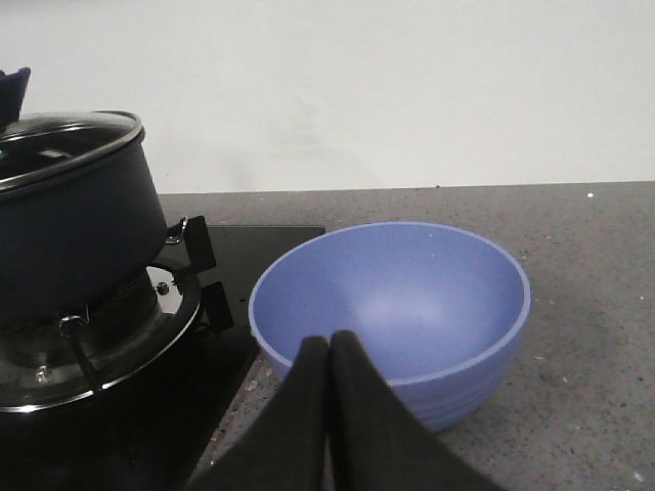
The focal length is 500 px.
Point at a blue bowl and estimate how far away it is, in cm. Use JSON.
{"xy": [394, 306], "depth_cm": 34.6}
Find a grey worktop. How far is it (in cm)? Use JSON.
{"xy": [595, 266], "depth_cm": 39.5}
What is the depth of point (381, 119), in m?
0.553
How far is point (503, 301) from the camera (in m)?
0.283
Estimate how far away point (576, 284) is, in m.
0.376
